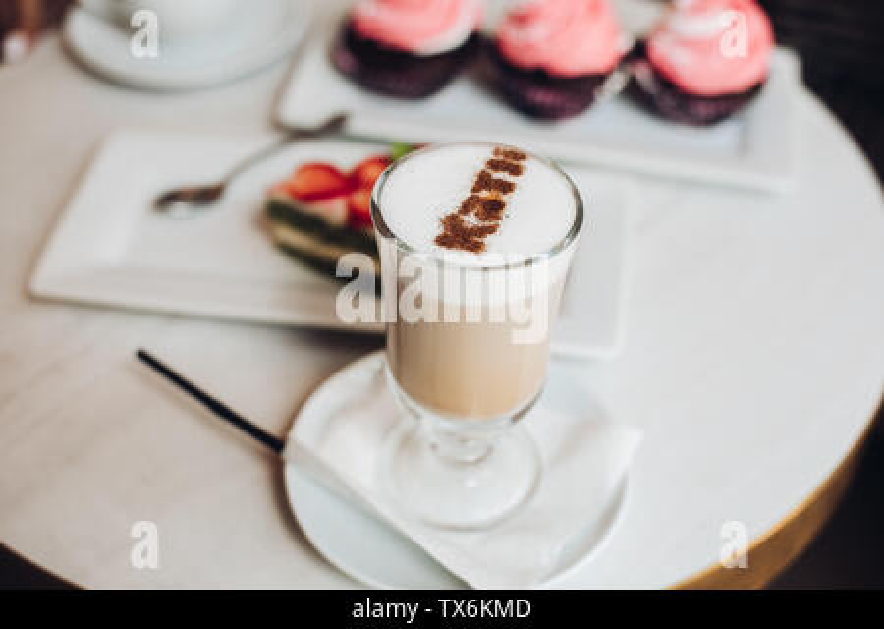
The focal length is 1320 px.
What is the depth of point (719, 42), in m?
0.720
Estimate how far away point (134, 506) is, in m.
0.550
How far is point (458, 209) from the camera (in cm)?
50.6
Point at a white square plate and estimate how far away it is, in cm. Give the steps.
Position in the image: (248, 256)
Edge pixels: (59, 227), (619, 268)
Size in pixels = sqrt((619 - 59)^2 + (268 - 227)^2) = 561 px
Physical size: about 27.7 cm
Depth = focal length * physical size / size in pixels = 1320 * 27.7 / 561 = 65.2 cm
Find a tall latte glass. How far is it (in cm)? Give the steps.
Position in the image: (470, 323)
Edge pixels: (458, 527), (478, 142)
Size in pixels = sqrt((478 - 458)^2 + (527 - 142)^2) = 386 px
Physical size: about 15.2 cm
Depth = focal length * physical size / size in pixels = 1320 * 15.2 / 386 = 52.0 cm
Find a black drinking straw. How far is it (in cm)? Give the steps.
Position in the image: (213, 403)
Edge pixels: (136, 352), (281, 451)
Size in pixels = sqrt((281 - 136)^2 + (451 - 352)^2) = 176 px
Physical size: about 7.6 cm
Depth = focal length * physical size / size in pixels = 1320 * 7.6 / 176 = 57.0 cm
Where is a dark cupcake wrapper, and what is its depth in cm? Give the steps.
Position in the image: (397, 65)
Edge pixels: (332, 59), (460, 69)
Size in pixels = sqrt((460 - 332)^2 + (69 - 59)^2) = 128 px
Physical size: about 7.3 cm
Depth = focal length * physical size / size in pixels = 1320 * 7.3 / 128 = 75.3 cm
